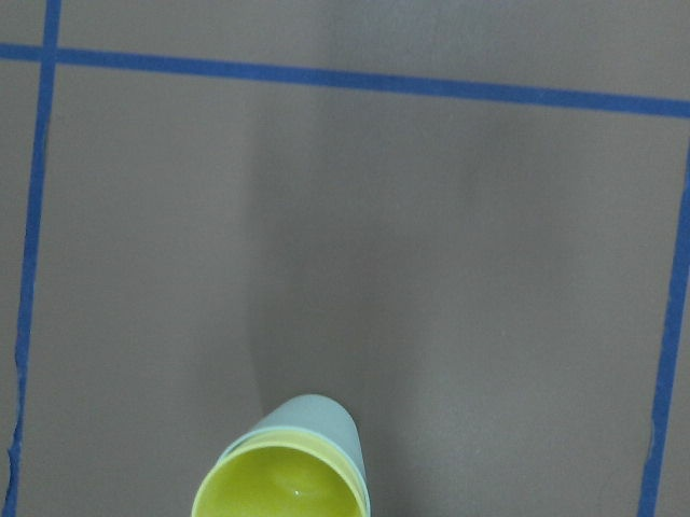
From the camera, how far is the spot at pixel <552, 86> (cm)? 29.8 cm
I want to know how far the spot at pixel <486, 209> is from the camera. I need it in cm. 30.3 cm
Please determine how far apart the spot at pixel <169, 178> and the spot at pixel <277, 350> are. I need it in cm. 13.0 cm
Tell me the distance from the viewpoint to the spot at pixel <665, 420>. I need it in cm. 29.9 cm
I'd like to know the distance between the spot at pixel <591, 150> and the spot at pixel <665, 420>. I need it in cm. 17.0 cm
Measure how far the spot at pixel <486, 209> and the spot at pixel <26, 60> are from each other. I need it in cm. 31.1 cm
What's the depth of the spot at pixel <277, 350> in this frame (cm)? 31.6 cm
